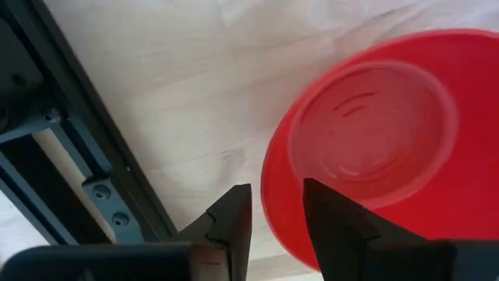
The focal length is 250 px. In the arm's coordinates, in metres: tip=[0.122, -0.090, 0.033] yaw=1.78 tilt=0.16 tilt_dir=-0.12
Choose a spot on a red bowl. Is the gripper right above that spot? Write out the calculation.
Red bowl: pixel (422, 179)
Where the gripper would land: (275, 186)
Gap right in the picture ≈ 0.077 m
Gap up in the picture ≈ -0.010 m, ignoring height (the point only appears above the landing spot because of the viewpoint)
Picture right, in the arm's axes = (cos(yaw), sin(yaw)) = (cos(1.78), sin(1.78)) = (-0.208, 0.978)
Picture up, in the arm's axes = (-sin(yaw), cos(yaw)) = (-0.978, -0.208)
Move = gap right · picture right + gap up · picture up = 0.077 · (-0.208, 0.978) + (-0.010) · (-0.978, -0.208) = (-0.006, 0.077) m
Target = tip + move = (0.122, -0.090) + (-0.006, 0.077) = (0.116, -0.013) m
Length of the move = √((-0.006)² + 0.077²) = 0.077 m
Lined up (within 0.02 m)? 0.077 ≥ 0.02, so no
